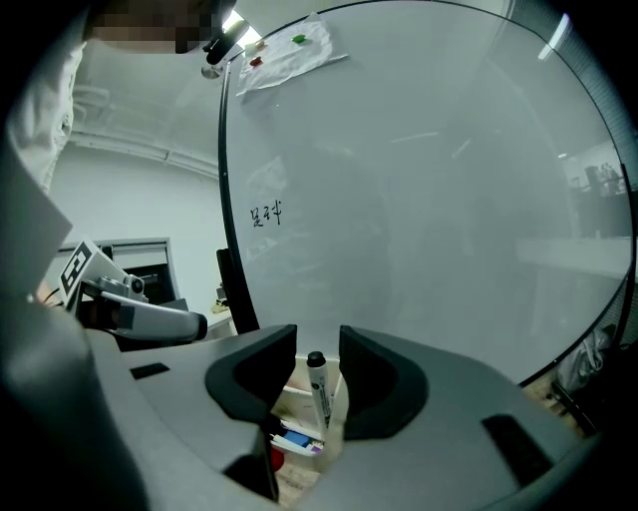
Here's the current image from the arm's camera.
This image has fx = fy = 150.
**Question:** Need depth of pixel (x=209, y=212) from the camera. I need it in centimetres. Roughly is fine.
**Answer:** 208 cm

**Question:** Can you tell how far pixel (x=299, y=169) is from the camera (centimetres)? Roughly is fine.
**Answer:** 16 cm

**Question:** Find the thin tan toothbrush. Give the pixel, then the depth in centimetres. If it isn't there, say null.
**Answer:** null

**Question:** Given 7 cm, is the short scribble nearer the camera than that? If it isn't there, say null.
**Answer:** No

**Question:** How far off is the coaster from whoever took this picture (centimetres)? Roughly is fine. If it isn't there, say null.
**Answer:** null

